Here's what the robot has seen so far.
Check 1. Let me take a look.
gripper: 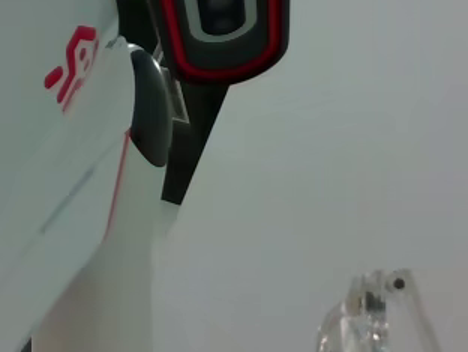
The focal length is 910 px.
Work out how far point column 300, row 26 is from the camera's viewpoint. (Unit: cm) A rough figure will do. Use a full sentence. The depth of point column 300, row 26 is 98 cm.
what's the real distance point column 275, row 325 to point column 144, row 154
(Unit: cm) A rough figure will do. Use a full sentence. A straight line from point column 275, row 325 to point column 144, row 154 would be 46 cm long.
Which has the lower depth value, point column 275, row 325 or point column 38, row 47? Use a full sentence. For point column 275, row 325 versus point column 38, row 47, closer to the camera is point column 38, row 47.
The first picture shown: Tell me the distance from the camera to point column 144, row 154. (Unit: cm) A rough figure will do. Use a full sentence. The range from the camera to point column 144, row 154 is 44 cm.
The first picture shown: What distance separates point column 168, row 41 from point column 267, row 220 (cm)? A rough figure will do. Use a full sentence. Taking depth into account, point column 168, row 41 and point column 267, row 220 are 61 cm apart.
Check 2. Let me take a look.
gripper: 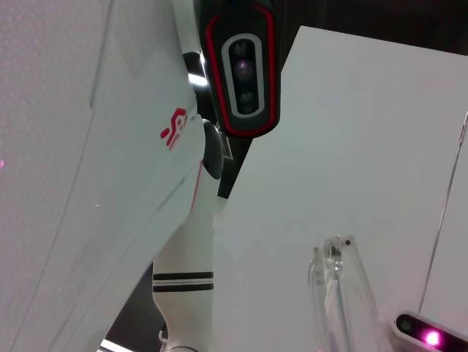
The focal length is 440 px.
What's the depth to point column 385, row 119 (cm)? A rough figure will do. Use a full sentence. The camera's distance to point column 385, row 119 comes out to 93 cm.
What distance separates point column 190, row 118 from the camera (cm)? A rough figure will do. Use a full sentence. The picture puts point column 190, row 118 at a depth of 30 cm.
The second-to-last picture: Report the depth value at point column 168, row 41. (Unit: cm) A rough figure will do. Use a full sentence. The distance between the lens and point column 168, row 41 is 30 cm.
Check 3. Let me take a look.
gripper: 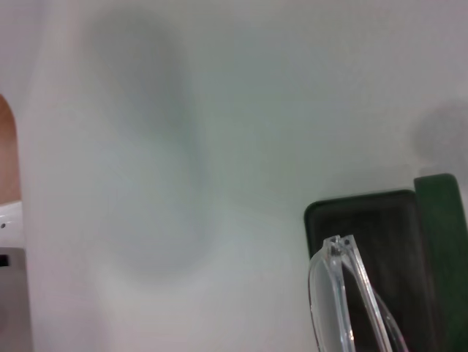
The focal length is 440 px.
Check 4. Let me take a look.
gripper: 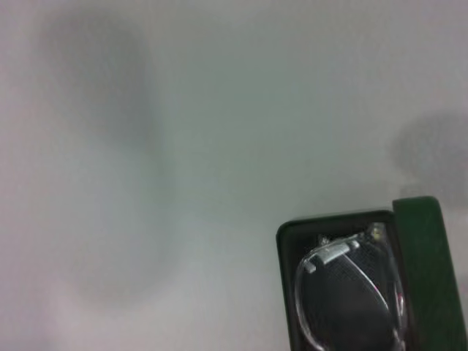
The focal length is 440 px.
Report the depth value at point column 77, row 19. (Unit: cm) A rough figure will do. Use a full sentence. The camera's distance to point column 77, row 19 comes out to 28 cm.
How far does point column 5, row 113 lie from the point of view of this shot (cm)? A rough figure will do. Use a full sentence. Point column 5, row 113 sits 27 cm from the camera.
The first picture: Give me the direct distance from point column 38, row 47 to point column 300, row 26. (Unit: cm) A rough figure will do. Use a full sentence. The direct distance between point column 38, row 47 and point column 300, row 26 works out to 74 cm.
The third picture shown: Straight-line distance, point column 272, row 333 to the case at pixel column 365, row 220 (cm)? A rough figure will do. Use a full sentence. The distance separating point column 272, row 333 and the case at pixel column 365, row 220 is roughly 9 cm.
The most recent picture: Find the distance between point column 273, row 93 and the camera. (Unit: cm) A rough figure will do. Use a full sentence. Along the camera's viewing axis, point column 273, row 93 is 26 cm out.
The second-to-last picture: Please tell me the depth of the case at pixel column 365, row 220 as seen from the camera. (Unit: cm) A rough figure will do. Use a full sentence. The picture puts the case at pixel column 365, row 220 at a depth of 26 cm.
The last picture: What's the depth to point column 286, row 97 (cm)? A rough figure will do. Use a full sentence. The camera's distance to point column 286, row 97 comes out to 26 cm.
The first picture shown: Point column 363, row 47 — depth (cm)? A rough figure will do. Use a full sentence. The z-distance from the camera to point column 363, row 47 is 96 cm.
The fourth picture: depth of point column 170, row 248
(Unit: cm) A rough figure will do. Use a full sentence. The depth of point column 170, row 248 is 25 cm.
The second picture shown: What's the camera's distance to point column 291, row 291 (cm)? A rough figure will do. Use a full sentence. The camera sees point column 291, row 291 at a depth of 83 cm.
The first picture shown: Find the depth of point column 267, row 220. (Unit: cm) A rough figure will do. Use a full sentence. The camera sees point column 267, row 220 at a depth of 90 cm.
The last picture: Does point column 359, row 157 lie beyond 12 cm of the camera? yes
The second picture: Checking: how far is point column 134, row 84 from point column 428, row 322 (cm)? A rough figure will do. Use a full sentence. Between point column 134, row 84 and point column 428, row 322, the distance is 72 cm.
